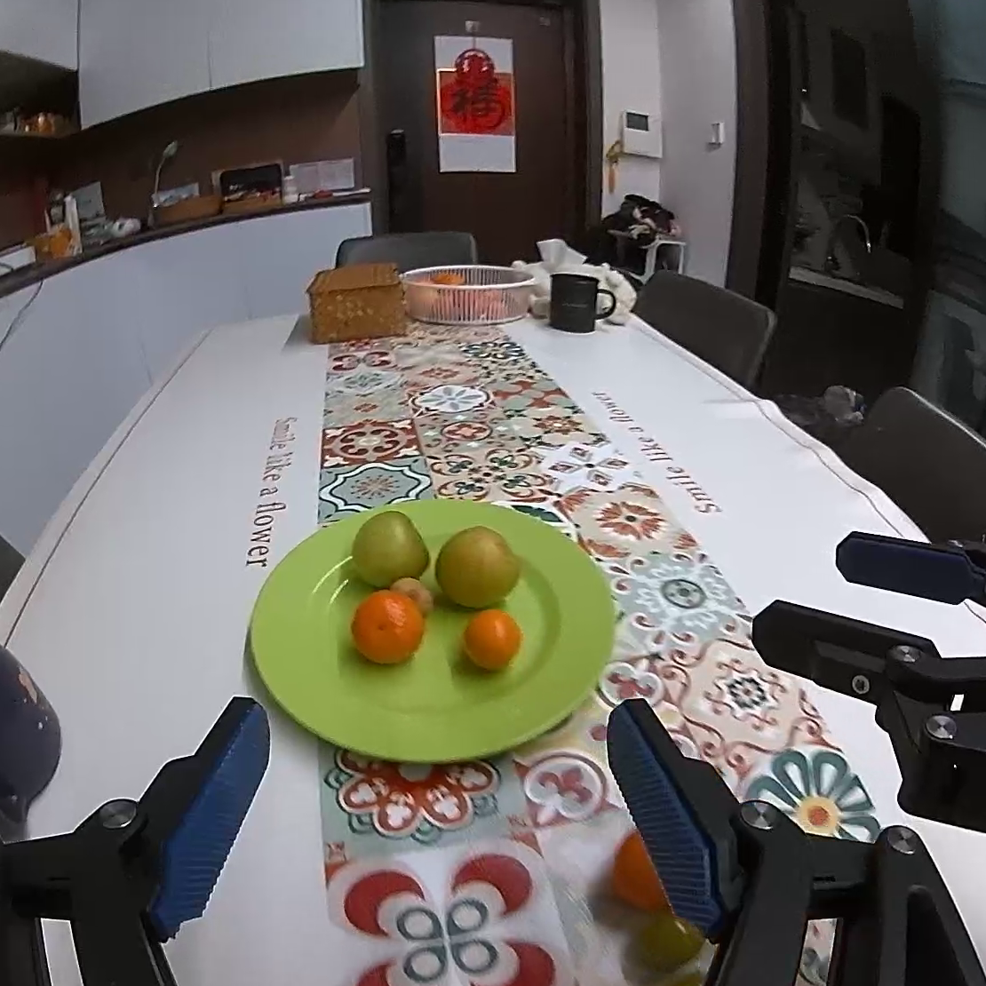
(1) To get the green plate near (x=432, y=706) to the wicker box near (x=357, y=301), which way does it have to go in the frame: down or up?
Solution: up
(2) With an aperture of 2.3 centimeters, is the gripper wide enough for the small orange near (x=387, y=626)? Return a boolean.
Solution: false
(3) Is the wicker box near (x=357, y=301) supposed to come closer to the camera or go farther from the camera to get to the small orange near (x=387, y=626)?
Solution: closer
